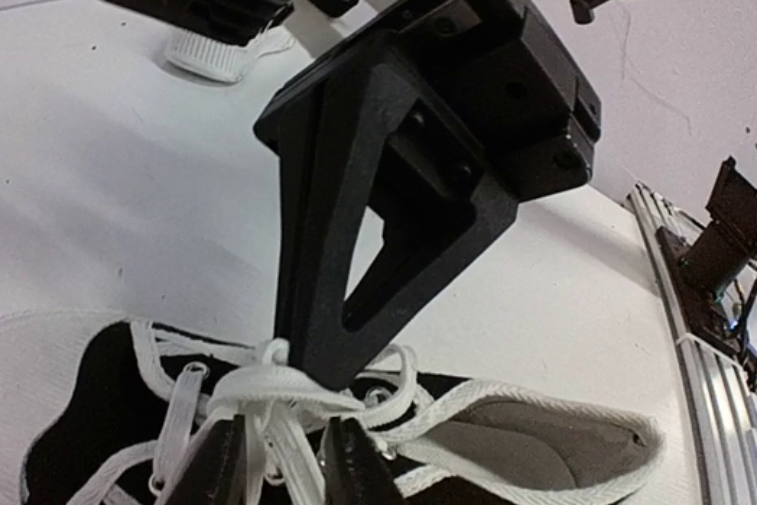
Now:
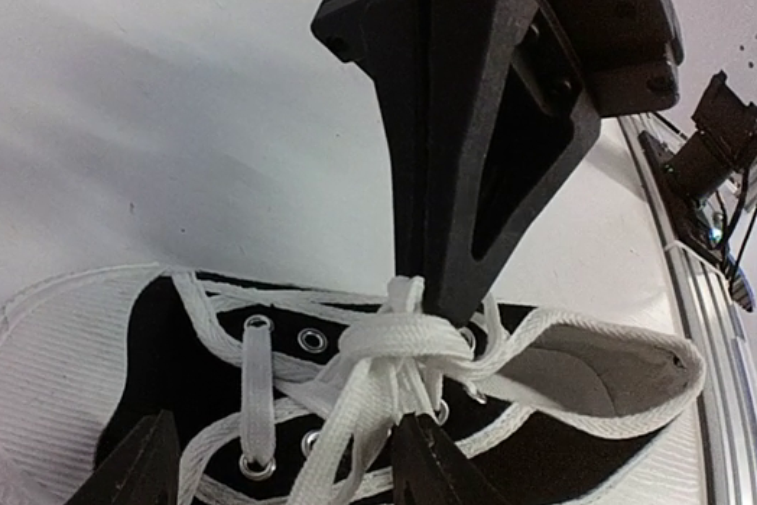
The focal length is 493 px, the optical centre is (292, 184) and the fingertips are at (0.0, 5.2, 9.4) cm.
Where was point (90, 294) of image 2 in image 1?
[56, 326]
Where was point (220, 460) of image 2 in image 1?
[132, 476]
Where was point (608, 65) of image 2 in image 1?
[516, 147]
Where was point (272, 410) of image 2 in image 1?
[187, 440]
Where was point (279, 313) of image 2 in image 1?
[217, 363]
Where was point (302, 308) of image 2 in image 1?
[239, 362]
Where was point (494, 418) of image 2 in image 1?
[399, 475]
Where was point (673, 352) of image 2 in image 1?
[632, 429]
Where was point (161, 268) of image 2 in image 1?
[124, 315]
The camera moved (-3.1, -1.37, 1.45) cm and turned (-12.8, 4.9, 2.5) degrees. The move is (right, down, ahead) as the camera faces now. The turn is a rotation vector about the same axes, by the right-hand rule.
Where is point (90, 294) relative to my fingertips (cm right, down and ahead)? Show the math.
Same point in image 1: (56, 326)
Lens distortion: too large to triangulate
Depth ≈ 13.1 cm
Right of the camera ≈ -5.8 cm
Down from the camera ≈ 3.1 cm
From the fingertips = (right, down, depth) - fingertips = (-5.8, 3.1, 13.1) - (0.0, 5.2, 9.4) = (-5.8, -2.1, 3.7) cm
Between the fingers? no
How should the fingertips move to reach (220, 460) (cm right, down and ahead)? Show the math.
Same point in image 1: (132, 476)
Lens distortion: too large to triangulate
Depth ≈ 10.3 cm
Right of the camera ≈ -1.7 cm
Down from the camera ≈ 6.5 cm
From the fingertips = (right, down, depth) - fingertips = (-1.7, 6.5, 10.3) - (0.0, 5.2, 9.4) = (-1.7, 1.3, 0.9) cm
Between the fingers? maybe
